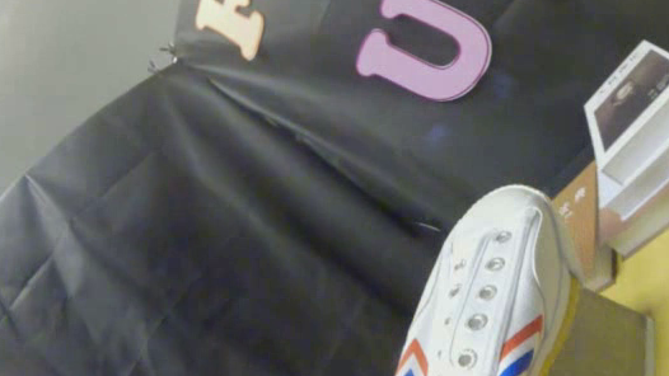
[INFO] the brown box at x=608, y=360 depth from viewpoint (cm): 26.1
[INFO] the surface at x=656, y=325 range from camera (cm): 29.4
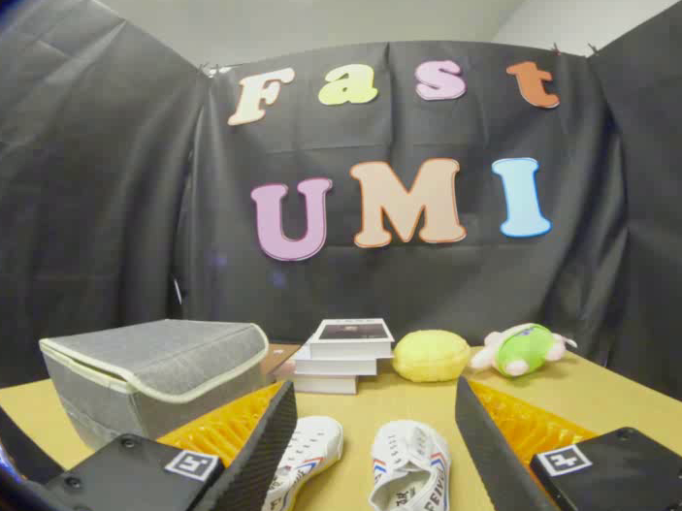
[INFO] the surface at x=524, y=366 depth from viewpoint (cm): 51.6
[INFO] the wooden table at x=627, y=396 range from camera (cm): 35.6
